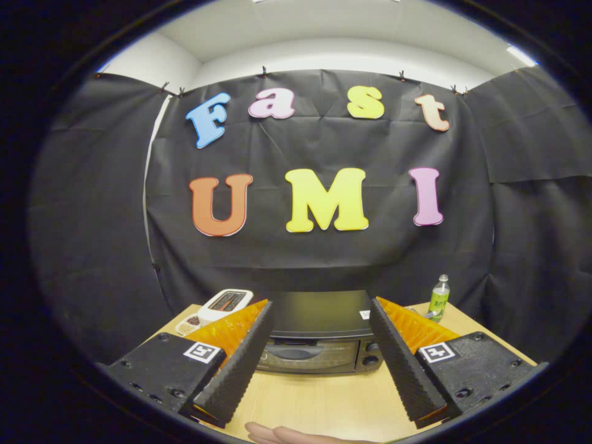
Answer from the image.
### Which of these two is further from the camera: the spot at pixel (493, 209), the black toaster oven located at (319, 337)?
the spot at pixel (493, 209)

### Do you think the spot at pixel (252, 214) or the spot at pixel (355, 337) is closer to the camera?
the spot at pixel (355, 337)

### I wonder if the spot at pixel (468, 309) is further away from the camera than the spot at pixel (395, 330).
yes

### camera to the spot at pixel (369, 161) longer than camera to the spot at pixel (317, 348)?
yes

